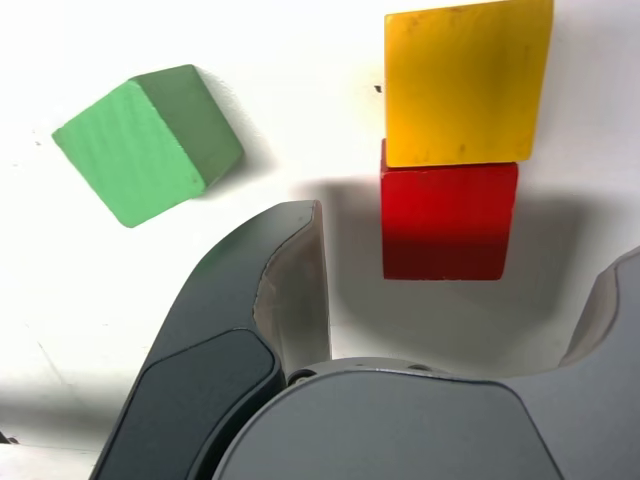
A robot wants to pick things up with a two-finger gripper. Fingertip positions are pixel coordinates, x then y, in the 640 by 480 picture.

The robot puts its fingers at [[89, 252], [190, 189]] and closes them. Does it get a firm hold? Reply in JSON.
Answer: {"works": false, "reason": "finger_hits_object"}

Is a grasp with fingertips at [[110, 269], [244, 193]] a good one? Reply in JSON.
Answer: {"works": false, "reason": "slips"}

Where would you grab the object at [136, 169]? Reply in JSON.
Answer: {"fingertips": [[111, 42], [226, 214]]}

